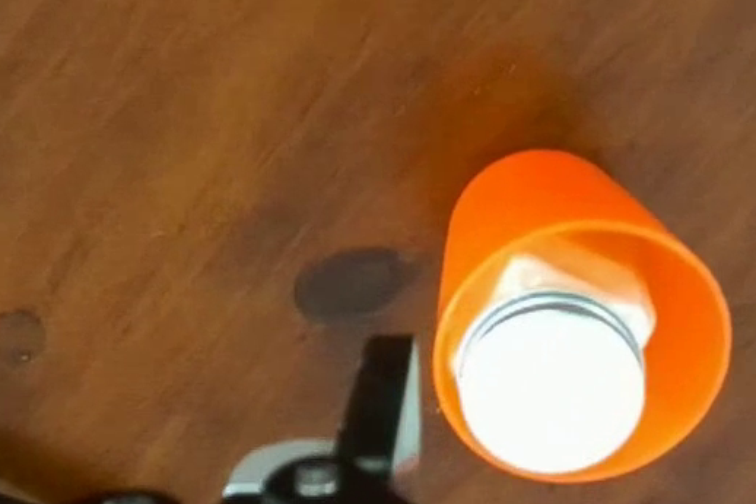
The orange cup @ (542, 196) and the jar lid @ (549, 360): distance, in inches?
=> 2.2 inches
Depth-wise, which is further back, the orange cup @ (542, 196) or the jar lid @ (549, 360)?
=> the orange cup
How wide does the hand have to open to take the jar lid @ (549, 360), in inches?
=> 1.7 inches
